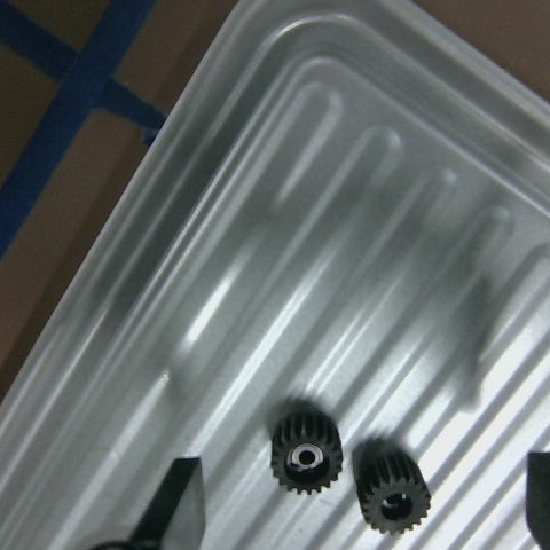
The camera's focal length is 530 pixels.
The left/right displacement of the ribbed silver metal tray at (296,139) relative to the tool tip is 1.9 cm left.
